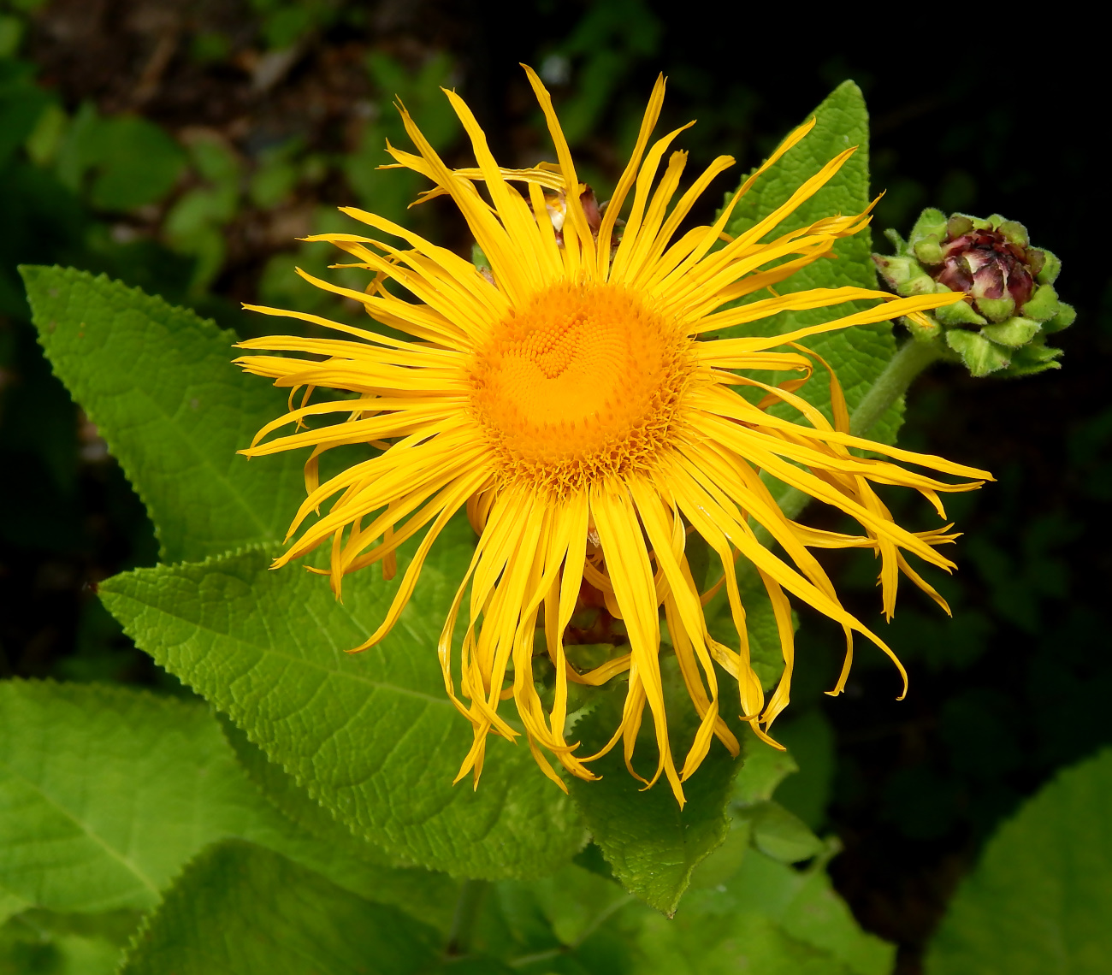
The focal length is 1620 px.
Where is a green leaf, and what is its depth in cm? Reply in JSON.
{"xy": [354, 703], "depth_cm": 19.3}
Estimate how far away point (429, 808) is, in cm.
19.5
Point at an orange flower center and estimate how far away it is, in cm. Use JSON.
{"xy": [581, 384], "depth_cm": 18.8}
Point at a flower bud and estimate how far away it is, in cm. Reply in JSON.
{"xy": [986, 288], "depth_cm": 17.1}
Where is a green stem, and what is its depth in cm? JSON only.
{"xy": [870, 410], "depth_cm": 18.3}
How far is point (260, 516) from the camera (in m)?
0.212
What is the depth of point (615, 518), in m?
0.181
